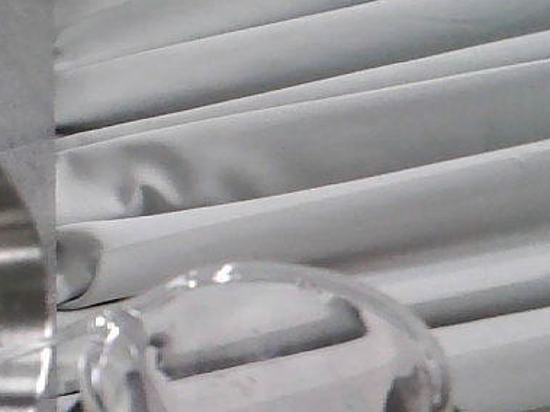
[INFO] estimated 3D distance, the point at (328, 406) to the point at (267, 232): 55.8 cm
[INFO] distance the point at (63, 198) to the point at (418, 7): 42.7 cm
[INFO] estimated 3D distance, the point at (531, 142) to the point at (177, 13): 41.8 cm
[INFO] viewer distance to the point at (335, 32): 77.9 cm
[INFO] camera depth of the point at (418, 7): 76.7 cm
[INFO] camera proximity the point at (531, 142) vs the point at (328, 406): the point at (328, 406)
